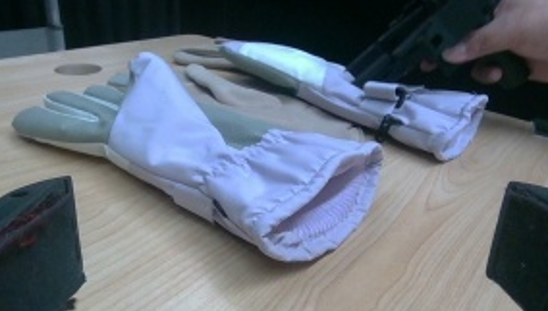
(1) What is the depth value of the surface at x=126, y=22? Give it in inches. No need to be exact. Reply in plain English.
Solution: Estimated at 41 in.
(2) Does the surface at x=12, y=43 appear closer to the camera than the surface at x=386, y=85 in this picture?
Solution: No
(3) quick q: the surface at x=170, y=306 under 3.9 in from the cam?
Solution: No
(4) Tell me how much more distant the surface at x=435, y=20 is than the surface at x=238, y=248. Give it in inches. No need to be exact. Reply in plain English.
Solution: The surface at x=435, y=20 is farther by 5 in.
